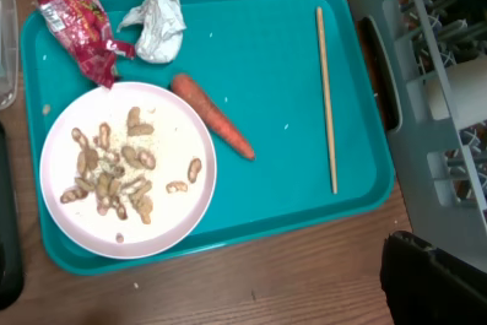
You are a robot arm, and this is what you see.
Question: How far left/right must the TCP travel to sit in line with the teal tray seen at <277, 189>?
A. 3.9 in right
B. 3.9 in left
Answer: A

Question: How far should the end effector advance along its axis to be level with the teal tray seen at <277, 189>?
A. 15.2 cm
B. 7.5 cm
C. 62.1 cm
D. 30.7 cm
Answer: D

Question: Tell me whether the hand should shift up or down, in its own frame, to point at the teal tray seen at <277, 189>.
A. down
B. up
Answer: A

